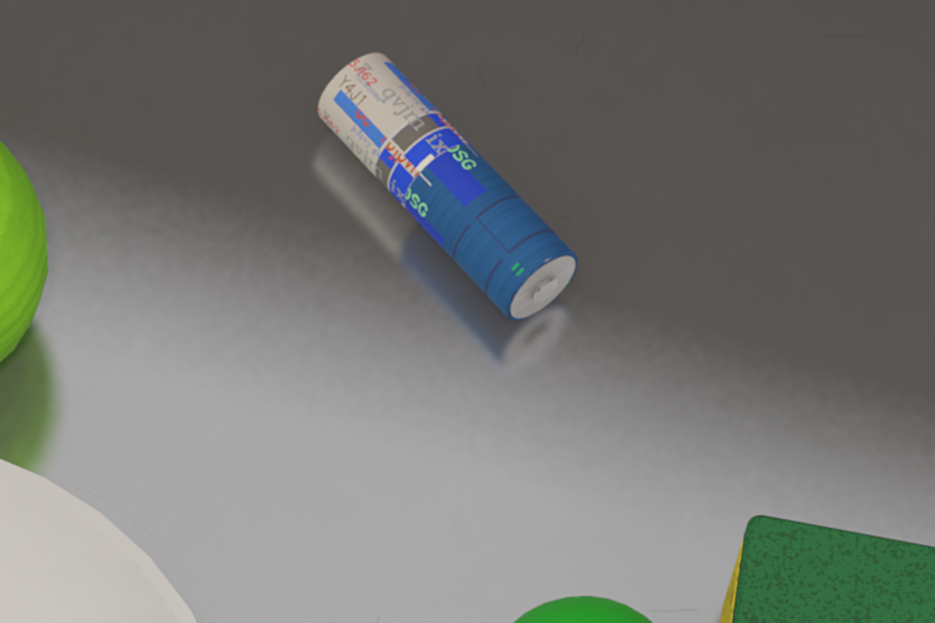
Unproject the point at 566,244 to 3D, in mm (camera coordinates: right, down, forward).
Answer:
(22, -15, 712)

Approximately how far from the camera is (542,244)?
706 millimetres

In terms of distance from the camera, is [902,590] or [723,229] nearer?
[902,590]

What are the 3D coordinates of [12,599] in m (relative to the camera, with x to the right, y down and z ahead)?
(-0.094, 0.059, 0.653)

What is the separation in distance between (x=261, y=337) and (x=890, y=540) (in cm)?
15.3

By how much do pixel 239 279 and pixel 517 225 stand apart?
0.065m

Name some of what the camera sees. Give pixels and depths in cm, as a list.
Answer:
- battery (447, 186): 71.4 cm

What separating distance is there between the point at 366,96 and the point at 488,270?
0.171 ft

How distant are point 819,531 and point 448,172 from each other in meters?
0.127

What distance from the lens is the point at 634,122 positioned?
0.753m

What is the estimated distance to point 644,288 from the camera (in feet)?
2.385

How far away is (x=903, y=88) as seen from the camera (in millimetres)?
765

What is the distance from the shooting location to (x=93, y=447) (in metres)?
0.693

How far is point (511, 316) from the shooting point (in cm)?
71.3

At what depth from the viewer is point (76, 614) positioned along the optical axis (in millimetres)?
648

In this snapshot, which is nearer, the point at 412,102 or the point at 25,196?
the point at 25,196

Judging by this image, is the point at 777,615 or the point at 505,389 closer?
the point at 777,615

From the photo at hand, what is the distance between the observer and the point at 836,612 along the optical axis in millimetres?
640
